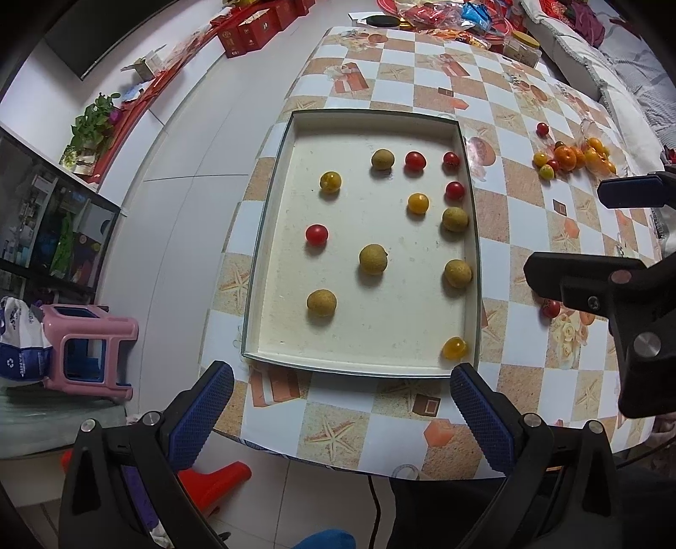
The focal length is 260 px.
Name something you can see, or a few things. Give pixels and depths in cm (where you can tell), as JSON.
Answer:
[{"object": "red stool", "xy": [211, 477], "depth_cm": 60.4}, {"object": "pink stool", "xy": [88, 346]}, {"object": "cream tray", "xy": [270, 236], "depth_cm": 26.2}]

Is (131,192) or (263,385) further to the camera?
(131,192)

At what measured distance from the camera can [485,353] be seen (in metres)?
0.229

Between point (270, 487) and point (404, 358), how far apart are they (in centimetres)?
88.8

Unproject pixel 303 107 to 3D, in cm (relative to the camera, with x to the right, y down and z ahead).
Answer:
(-5.4, -26.1, 30.8)

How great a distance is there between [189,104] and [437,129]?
1.700 metres

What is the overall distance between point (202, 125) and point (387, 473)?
1.603 meters

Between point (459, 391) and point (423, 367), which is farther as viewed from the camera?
point (423, 367)

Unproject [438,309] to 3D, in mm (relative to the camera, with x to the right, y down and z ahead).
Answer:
(95, 20, 241)

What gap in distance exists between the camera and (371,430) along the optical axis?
22.3cm

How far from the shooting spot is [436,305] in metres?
0.241

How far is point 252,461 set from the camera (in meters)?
0.754

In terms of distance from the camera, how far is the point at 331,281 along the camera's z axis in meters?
0.254

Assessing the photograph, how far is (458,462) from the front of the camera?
0.205 metres

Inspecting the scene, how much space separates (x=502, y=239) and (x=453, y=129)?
15.0 centimetres

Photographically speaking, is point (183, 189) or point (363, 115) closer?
point (363, 115)

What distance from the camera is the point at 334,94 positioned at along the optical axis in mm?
313

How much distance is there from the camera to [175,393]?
81.9 centimetres
